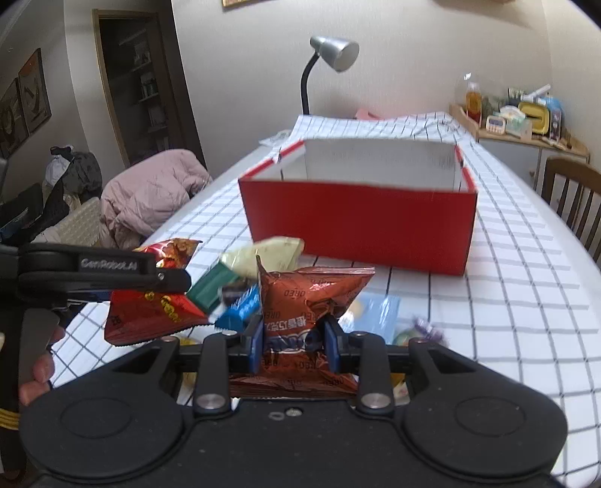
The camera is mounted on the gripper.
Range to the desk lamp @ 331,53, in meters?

0.78

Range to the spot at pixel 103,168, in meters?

1.74

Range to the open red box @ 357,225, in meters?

0.31

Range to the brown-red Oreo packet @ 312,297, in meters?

0.12

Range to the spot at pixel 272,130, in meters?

1.27

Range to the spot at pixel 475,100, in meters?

0.79

